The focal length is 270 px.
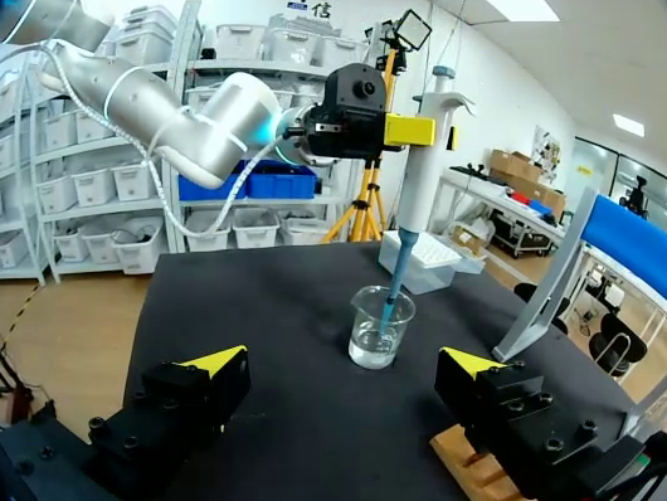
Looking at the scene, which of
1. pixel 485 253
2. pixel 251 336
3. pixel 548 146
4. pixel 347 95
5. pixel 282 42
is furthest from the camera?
pixel 548 146

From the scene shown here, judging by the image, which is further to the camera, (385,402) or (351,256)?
(351,256)

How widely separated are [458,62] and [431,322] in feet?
9.774

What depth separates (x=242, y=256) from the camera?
49.0 centimetres

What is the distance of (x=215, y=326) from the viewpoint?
320mm

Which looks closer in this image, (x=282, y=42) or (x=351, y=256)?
(x=351, y=256)

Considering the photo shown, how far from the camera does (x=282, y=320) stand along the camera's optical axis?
0.351m

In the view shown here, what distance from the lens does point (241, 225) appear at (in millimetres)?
1849

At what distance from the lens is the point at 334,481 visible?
0.541 ft

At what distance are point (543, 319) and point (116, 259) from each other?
83.12 inches

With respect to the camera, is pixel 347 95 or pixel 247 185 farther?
pixel 247 185

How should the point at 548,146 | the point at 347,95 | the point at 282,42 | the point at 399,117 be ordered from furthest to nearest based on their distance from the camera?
1. the point at 548,146
2. the point at 282,42
3. the point at 347,95
4. the point at 399,117

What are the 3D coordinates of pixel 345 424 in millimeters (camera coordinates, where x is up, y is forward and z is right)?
(-172, 222, 10)

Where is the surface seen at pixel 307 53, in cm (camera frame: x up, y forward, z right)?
(119.5, 128.3, -17.0)

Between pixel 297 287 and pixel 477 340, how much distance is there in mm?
298

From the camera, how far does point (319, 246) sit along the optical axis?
565mm

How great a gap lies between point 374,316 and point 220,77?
1.944m

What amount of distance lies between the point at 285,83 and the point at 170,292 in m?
1.738

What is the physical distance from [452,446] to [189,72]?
5.944 ft

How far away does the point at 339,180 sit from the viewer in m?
2.087

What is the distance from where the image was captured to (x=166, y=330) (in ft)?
0.957

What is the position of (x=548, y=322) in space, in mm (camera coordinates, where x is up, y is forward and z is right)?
(-127, 344, 380)

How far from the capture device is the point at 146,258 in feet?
4.366
